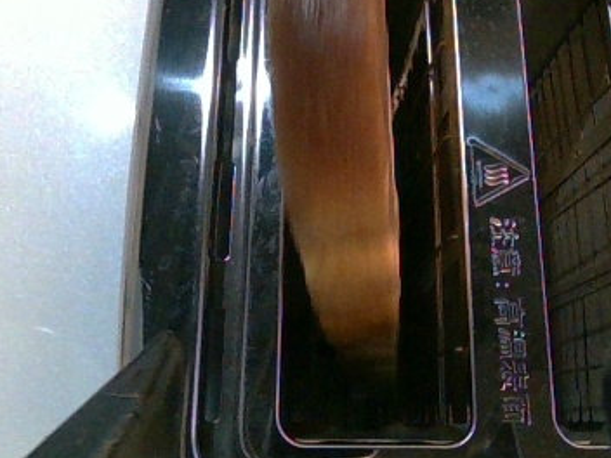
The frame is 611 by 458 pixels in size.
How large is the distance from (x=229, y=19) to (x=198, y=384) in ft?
0.261

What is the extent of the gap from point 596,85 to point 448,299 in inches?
4.04

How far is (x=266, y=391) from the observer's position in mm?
131

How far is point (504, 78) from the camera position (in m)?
0.152

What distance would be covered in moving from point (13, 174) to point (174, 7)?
0.218m

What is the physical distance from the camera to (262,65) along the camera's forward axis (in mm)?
152

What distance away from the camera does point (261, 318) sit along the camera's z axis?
5.31 inches

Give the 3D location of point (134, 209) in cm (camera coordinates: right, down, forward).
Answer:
(-3.4, -0.4, 14.1)

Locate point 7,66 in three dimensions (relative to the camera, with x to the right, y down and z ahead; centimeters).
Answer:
(-15.3, -8.4, 35.7)

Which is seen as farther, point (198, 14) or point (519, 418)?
point (198, 14)

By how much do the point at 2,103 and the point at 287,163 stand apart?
0.289 meters

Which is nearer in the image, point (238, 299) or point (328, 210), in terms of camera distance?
point (328, 210)

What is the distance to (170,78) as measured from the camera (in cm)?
14.9

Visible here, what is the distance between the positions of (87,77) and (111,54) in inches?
0.69

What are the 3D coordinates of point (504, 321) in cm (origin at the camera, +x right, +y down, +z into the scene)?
(3.9, 1.8, 13.4)

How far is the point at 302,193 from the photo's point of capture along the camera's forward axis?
0.364 feet

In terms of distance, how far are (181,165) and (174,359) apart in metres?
0.055

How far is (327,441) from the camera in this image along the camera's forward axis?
12.9 centimetres

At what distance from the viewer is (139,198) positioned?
5.54 inches

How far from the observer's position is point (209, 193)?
0.141 meters

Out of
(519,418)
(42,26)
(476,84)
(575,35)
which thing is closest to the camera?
(519,418)

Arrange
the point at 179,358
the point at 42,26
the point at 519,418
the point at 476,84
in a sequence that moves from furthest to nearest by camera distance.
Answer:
the point at 42,26
the point at 476,84
the point at 519,418
the point at 179,358
